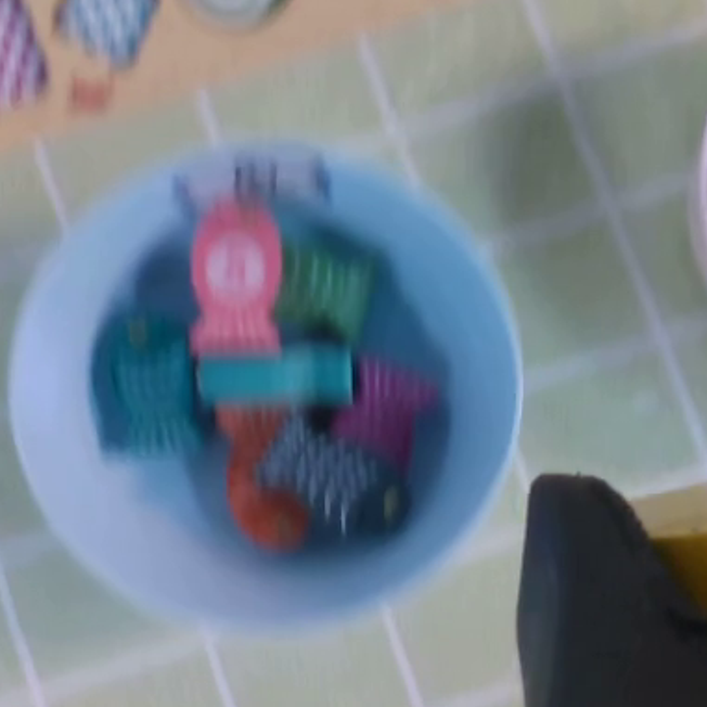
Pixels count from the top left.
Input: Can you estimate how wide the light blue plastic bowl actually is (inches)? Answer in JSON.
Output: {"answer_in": 4.6}
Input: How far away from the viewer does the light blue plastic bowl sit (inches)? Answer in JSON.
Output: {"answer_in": 11.0}
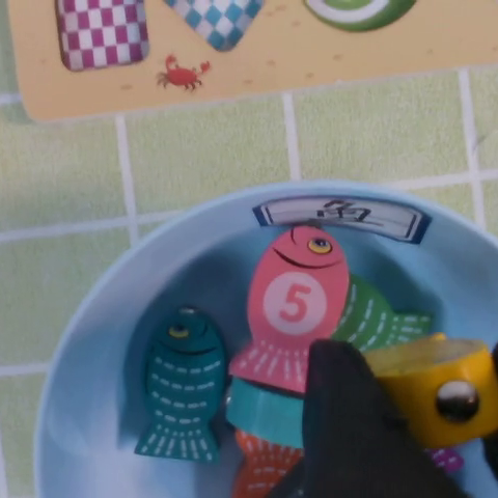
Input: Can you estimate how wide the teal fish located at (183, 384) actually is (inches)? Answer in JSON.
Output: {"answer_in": 0.8}
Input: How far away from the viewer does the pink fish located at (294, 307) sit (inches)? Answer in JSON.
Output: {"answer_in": 6.0}
